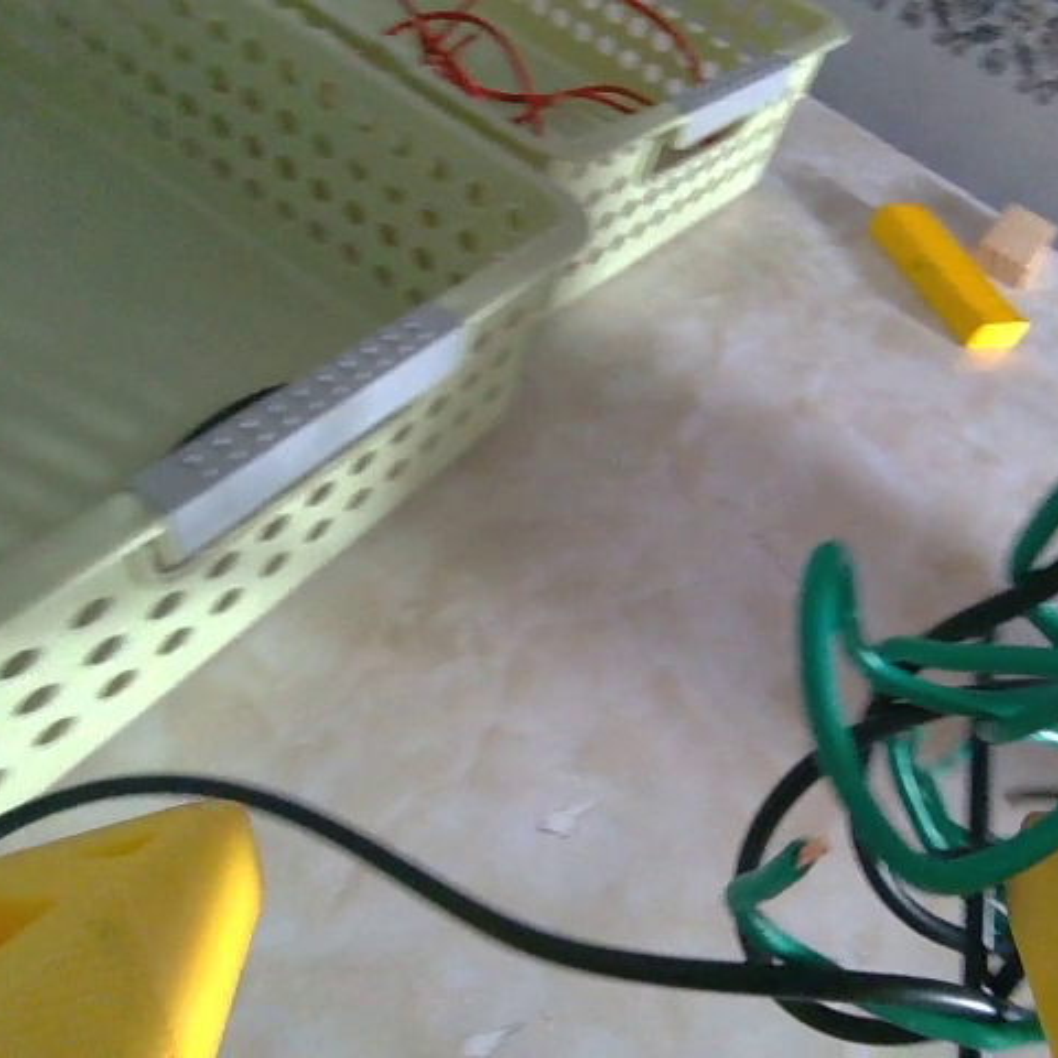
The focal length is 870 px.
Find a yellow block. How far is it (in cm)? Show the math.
Pixel: (944, 276)
Opposite edges: (883, 206), (1009, 351)
Span in the image = √((1009 − 883)² + (351 − 206)²) = 192 px
Real span ≈ 9.7 cm
Distance = focal length × real span ÷ span in the image = 870 × 9.7 ÷ 192 = 44.0 cm
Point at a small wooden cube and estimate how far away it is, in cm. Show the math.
Pixel: (1015, 239)
Opposite edges: (990, 229), (1043, 265)
Span in the image = √((1043 − 990)² + (265 − 229)²) = 64 px
Real span ≈ 3.3 cm
Distance = focal length × real span ÷ span in the image = 870 × 3.3 ÷ 64 = 44.9 cm
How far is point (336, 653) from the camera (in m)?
0.229
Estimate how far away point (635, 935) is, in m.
0.206
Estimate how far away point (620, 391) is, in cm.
31.9
